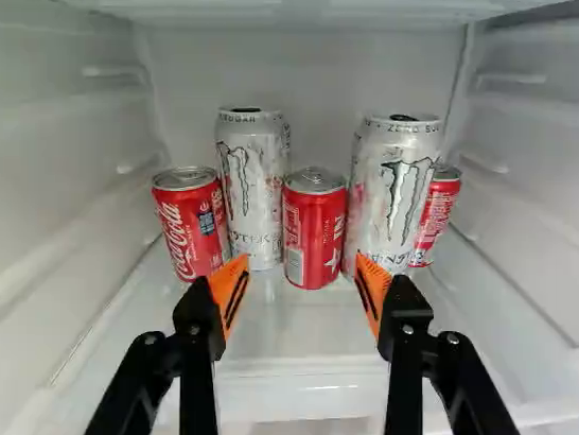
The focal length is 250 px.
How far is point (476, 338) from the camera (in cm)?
28.7
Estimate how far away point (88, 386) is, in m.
0.181
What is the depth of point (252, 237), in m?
0.244
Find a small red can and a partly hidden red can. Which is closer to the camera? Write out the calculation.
Small red can: pixel (314, 232), depth ≈ 21.0 cm
Partly hidden red can: pixel (438, 208), depth ≈ 23.1 cm
Compare the depths: 21.0 < 23.1
Closer: small red can
